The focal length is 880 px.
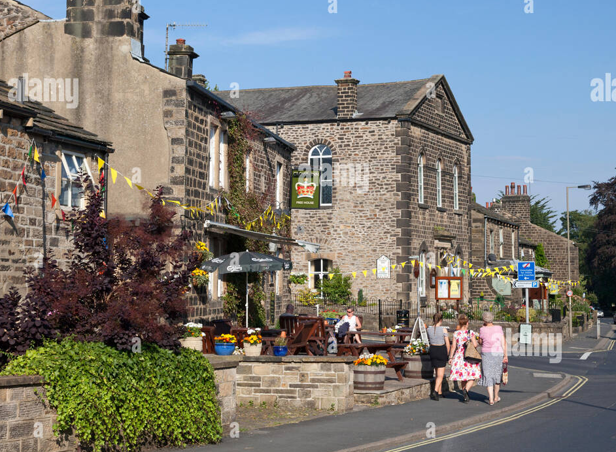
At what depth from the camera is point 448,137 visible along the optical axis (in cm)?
4053

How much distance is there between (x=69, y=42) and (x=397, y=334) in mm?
10716

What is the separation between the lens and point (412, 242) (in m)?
36.2

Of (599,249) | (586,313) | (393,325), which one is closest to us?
(393,325)

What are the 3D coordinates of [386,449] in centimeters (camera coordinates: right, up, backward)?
(107, -305, -1205)

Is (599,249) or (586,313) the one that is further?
(599,249)

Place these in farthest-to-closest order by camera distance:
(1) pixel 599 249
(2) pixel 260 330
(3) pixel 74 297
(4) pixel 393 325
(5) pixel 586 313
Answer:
(1) pixel 599 249, (5) pixel 586 313, (4) pixel 393 325, (2) pixel 260 330, (3) pixel 74 297

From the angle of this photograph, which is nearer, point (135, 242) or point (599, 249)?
point (135, 242)

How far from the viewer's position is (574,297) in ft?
195

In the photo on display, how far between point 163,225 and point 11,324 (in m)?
2.40

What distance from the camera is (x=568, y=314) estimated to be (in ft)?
161

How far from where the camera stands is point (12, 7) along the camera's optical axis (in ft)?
73.5

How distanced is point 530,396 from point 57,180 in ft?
34.1

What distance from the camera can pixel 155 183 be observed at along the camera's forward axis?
2017 centimetres

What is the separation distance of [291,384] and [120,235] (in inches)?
223

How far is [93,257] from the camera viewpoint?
1188 centimetres

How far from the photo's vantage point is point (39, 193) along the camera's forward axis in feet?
52.4

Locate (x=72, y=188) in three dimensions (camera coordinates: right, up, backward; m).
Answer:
(-4.63, 0.74, -17.38)

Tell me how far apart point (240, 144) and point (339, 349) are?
24.5 feet

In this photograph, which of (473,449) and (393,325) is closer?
(473,449)

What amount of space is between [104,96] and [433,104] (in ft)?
70.2

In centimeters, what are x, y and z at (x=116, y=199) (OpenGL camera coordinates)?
(-435, 60, -2006)

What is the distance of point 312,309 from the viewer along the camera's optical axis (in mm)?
35124
